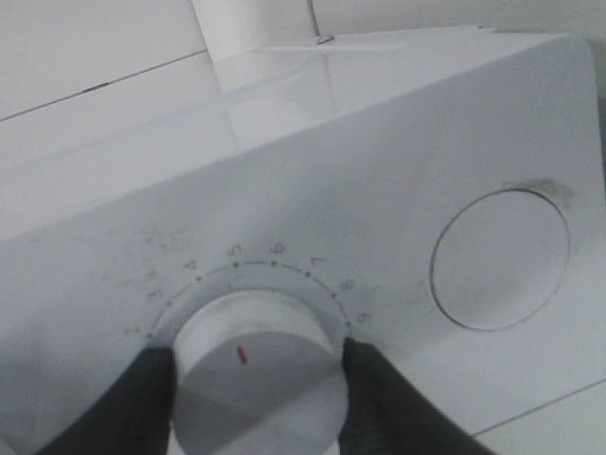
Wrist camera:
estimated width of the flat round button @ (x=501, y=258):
3.6 centimeters
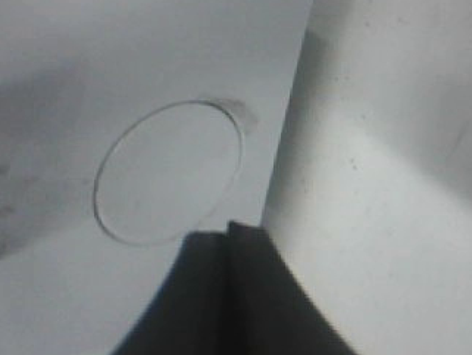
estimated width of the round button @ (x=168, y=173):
3.4 centimeters
